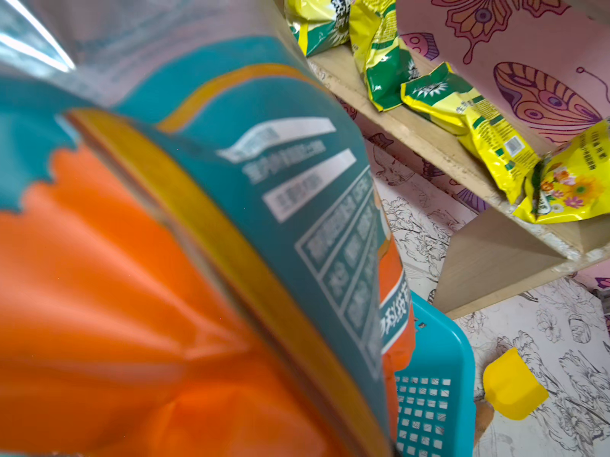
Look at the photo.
Operator: Is distance camera to the point at (546,149) smaller than 10 centimetres? Answer yes or no.
Robot: No.
Operator: Is distance camera to the point at (470,113) smaller than 50 centimetres? Answer yes or no.
Robot: Yes.
Operator: Is distance camera to the point at (400,215) smaller than 31 centimetres? Answer yes or no.
Robot: No.
Operator: Is distance camera to the point at (454,362) smaller than 50 centimetres? Answer yes or no.
Robot: Yes.
Operator: Is distance camera to the point at (468,43) smaller than 20 centimetres? Answer yes or no.
Robot: No.
